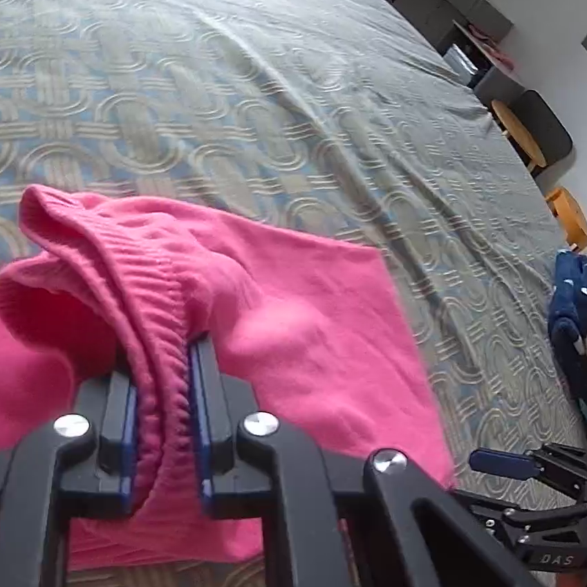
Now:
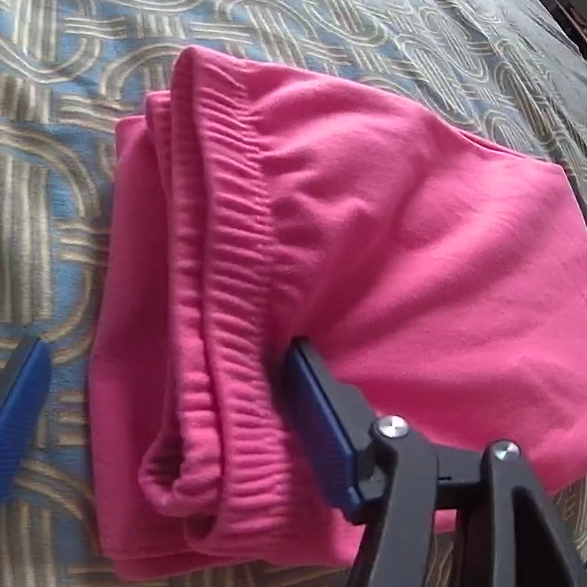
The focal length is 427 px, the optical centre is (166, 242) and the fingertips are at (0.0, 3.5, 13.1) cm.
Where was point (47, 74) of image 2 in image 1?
out of view
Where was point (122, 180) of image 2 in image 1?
out of view
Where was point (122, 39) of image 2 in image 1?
out of view
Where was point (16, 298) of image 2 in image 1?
out of view
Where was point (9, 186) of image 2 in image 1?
out of view
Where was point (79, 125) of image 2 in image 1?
out of view
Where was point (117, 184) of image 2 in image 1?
out of view
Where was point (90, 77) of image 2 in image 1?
out of view
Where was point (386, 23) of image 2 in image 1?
[187, 139]
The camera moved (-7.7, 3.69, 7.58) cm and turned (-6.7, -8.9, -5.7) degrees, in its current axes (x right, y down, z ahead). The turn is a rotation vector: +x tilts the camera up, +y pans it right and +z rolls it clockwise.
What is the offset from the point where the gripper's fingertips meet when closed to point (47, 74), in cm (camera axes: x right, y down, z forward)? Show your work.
Match in image 1: out of view, so can't triangulate
Depth by eye ≈ 17.1 cm
Right of the camera ≈ -5.2 cm
Down from the camera ≈ -7.4 cm
From the fingertips = (right, down, depth) - fingertips = (-5.2, -7.4, 17.1) - (0.0, 3.5, 13.1) = (-5.2, -10.9, 4.0) cm
Between the fingers? no
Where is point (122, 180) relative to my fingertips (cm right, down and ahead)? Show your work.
Match in image 1: out of view, so can't triangulate
Depth by eye ≈ 14.1 cm
Right of the camera = (x - centre x) · depth / focal length = (122 - 166) · 14.1 / 427 = -1.5 cm
Down from the camera = (y - centre y) · depth / focal length = (180 - 242) · 14.1 / 427 = -2.0 cm
From the fingertips = (right, down, depth) - fingertips = (-1.5, -2.0, 14.1) - (0.0, 3.5, 13.1) = (-1.5, -5.5, 1.0) cm
Between the fingers? no
